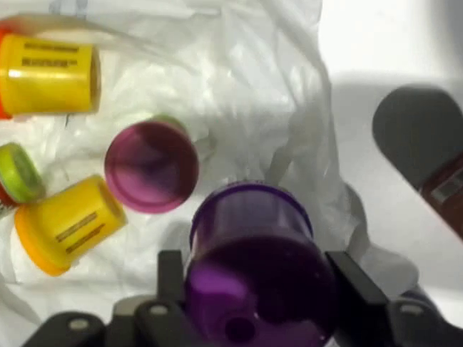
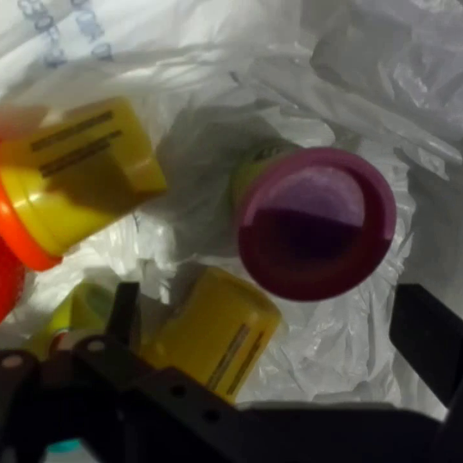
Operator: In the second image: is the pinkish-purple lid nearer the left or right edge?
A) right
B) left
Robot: A
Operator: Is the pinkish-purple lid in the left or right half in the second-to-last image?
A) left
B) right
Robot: A
